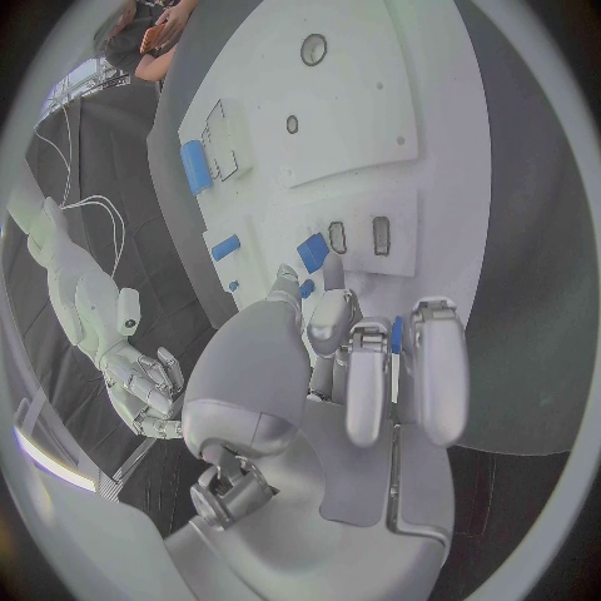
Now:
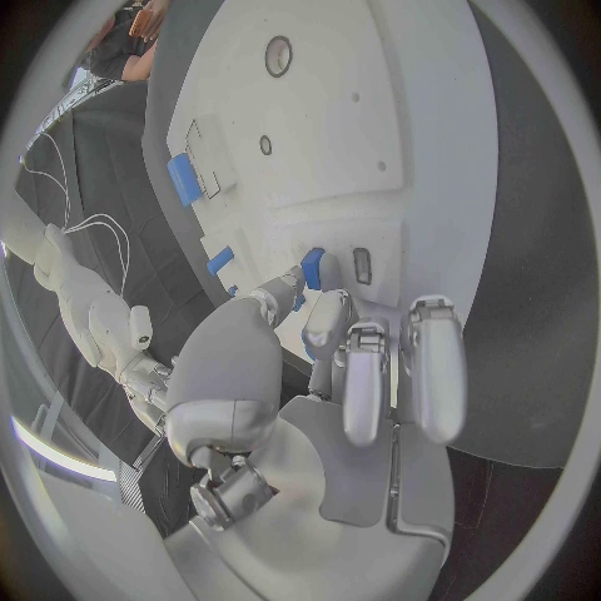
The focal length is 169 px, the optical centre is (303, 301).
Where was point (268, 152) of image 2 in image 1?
[294, 130]
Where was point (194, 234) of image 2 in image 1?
[196, 231]
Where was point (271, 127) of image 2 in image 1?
[299, 107]
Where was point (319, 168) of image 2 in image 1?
[344, 143]
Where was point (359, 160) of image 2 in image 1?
[381, 136]
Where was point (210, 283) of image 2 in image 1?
[205, 285]
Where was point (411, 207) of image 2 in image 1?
[424, 179]
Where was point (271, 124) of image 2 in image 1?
[299, 105]
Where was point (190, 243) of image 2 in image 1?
[187, 245]
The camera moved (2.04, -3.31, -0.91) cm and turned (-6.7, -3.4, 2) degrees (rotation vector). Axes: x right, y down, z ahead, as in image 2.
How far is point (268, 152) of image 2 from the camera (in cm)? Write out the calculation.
In image 1: (294, 130)
Lens distortion: too large to triangulate
Depth by eye ~ 10.6 cm
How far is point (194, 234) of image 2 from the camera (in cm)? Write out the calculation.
In image 1: (196, 231)
Lens distortion: too large to triangulate
Depth by eye ~ 33.8 cm
